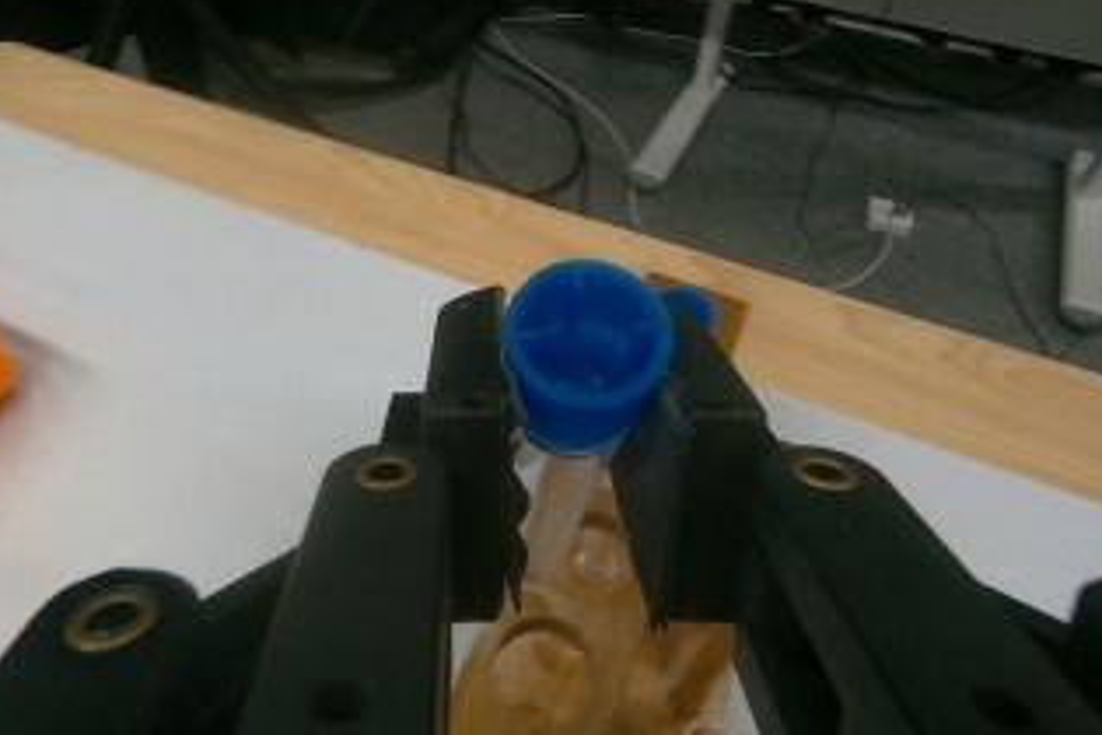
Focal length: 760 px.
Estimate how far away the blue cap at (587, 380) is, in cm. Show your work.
Physical size ≈ 2.3 cm
Edge pixels: (587, 260), (587, 453)
Apparent size = 453 - 260 = 193 px
Depth = focal length · physical size / apparent size = 760 · 2.3 / 193 = 9.1 cm
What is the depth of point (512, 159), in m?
1.515
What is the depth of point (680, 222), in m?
1.388
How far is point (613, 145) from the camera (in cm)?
154.8
